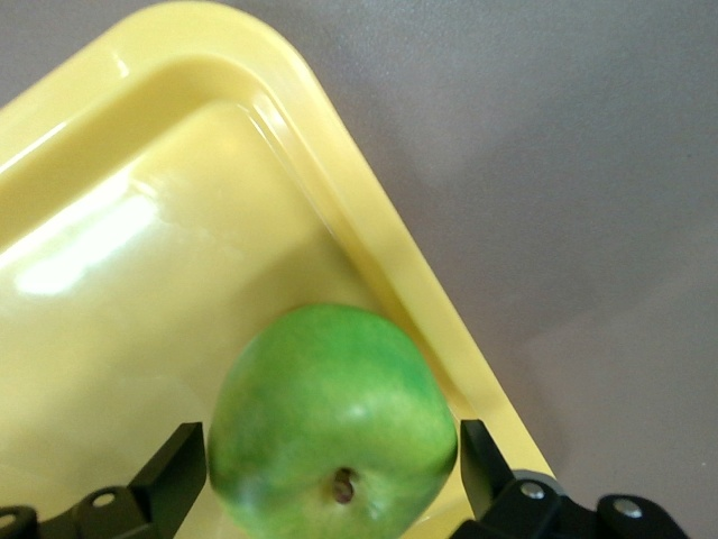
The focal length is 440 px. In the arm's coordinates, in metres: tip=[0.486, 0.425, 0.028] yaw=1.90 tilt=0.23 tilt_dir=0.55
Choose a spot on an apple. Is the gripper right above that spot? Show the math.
Apple: pixel (333, 421)
Going straight down, the gripper lands at: (332, 429)
Offset right in the image ≈ 0.002 m
Offset up in the image ≈ 0.032 m
Image right, in the arm's axes = (cos(yaw), sin(yaw)) = (cos(1.90), sin(1.90)) = (-0.323, 0.946)
Image up, in the arm's axes = (-sin(yaw), cos(yaw)) = (-0.946, -0.323)
Move = offset right * image right + offset up * image up = 0.002 * (-0.323, 0.946) + 0.032 * (-0.946, -0.323) = (-0.031, -0.008) m
New position = tip + move = (0.486, 0.425) + (-0.031, -0.008) = (0.455, 0.417) m
Distance to move = sqrt((-0.031)^2 + (-0.008)^2) = 0.032 m
Lined up (within 0.02 m)? 0.032 >= 0.02, so no
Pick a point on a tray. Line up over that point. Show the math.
Tray: pixel (370, 264)
Going straight down, the gripper lands at: (332, 429)
Offset right in the image ≈ 0.015 m
Offset up in the image ≈ 0.063 m
Image right, in the arm's axes = (cos(yaw), sin(yaw)) = (cos(1.90), sin(1.90)) = (-0.323, 0.946)
Image up, in the arm's axes = (-sin(yaw), cos(yaw)) = (-0.946, -0.323)
Move = offset right * image right + offset up * image up = 0.015 * (-0.323, 0.946) + 0.063 * (-0.946, -0.323) = (-0.064, -0.006) m
New position = tip + move = (0.486, 0.425) + (-0.064, -0.006) = (0.422, 0.419) m
Distance to move = sqrt((-0.064)^2 + (-0.006)^2) = 0.064 m
Already lined up (within 0.02 m)? 0.064 >= 0.02, so no
